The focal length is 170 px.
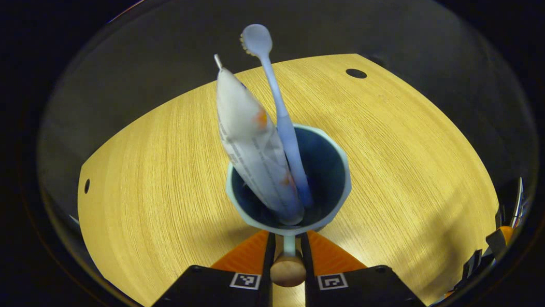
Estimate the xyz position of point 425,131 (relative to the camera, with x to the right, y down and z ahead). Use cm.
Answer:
(38.1, -6.9, 28.0)

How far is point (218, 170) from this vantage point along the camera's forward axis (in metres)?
0.293

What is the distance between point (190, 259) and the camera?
204 millimetres

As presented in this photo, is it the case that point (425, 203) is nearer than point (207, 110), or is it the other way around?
point (425, 203)

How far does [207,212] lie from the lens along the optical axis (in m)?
0.250

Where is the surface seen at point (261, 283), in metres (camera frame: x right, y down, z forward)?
(-0.008, 0.072, 0.058)

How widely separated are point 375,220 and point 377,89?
396 millimetres

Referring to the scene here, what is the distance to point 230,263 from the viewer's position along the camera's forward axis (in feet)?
0.260

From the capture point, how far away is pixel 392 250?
0.544ft

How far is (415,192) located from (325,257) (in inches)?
10.37

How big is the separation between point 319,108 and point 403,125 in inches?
8.47

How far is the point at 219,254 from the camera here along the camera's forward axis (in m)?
0.207

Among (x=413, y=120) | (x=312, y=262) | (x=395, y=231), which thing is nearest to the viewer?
(x=312, y=262)

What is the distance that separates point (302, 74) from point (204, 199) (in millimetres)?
419

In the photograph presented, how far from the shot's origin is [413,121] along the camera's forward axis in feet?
1.000

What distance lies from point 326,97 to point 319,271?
392 millimetres

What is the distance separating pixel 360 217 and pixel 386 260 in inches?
4.00

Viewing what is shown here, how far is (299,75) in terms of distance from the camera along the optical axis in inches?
16.08

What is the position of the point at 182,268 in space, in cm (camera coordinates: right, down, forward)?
(-16.9, 22.6, 19.2)

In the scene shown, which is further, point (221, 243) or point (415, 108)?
point (415, 108)

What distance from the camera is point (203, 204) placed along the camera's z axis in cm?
26.0

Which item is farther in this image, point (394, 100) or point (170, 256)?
point (394, 100)

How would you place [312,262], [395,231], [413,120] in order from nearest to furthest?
[312,262] < [395,231] < [413,120]
